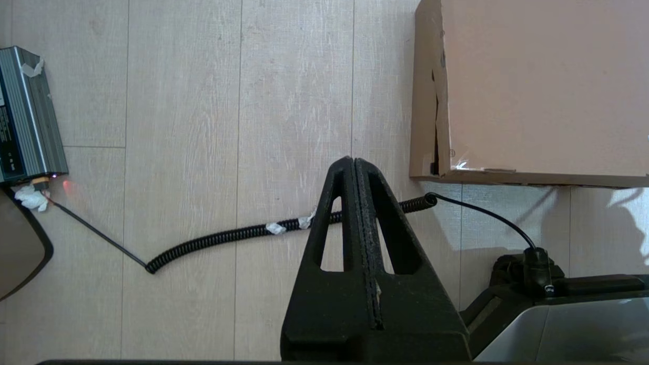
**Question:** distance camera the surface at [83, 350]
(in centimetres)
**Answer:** 65.3 cm

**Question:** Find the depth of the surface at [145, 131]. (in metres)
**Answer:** 0.645 m

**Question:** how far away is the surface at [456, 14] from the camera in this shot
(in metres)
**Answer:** 0.512 m

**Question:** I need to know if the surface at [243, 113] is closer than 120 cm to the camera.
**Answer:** Yes

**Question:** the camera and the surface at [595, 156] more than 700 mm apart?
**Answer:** No

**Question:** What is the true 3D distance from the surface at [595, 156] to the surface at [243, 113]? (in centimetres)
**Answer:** 56.3 cm

